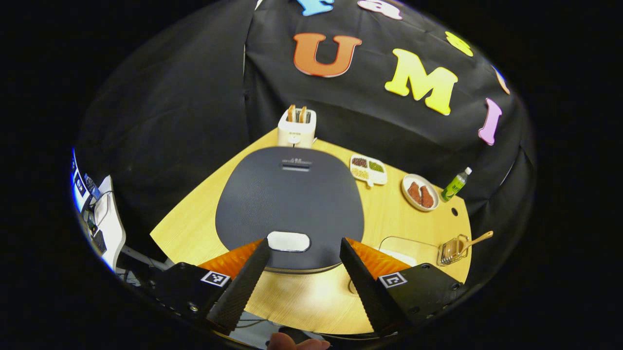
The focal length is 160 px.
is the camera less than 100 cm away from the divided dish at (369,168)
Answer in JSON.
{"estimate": true}
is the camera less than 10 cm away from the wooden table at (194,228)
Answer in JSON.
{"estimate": false}
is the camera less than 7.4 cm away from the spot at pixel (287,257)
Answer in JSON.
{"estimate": false}
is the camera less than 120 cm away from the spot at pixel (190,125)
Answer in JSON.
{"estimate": true}
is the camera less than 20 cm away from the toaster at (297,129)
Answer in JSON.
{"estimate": false}
